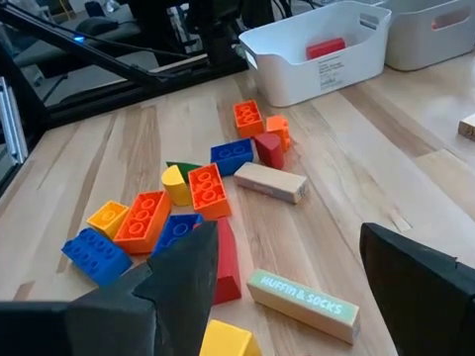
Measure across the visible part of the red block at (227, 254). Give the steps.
Physical span ≈ 6.2 cm
Opposite edges: (227, 222), (227, 301)
Span in the image = 301 − 222 = 79 px
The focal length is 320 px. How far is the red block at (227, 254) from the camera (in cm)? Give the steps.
Distance = focal length × physical span / span in the image = 320 × 6.2 / 79 = 25.1 cm
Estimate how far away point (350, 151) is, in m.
0.347
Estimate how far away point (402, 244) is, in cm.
8.5
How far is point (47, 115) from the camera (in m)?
0.581
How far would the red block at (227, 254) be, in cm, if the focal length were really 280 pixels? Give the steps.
Distance = focal length × physical span / span in the image = 280 × 6.2 / 79 = 22.0 cm
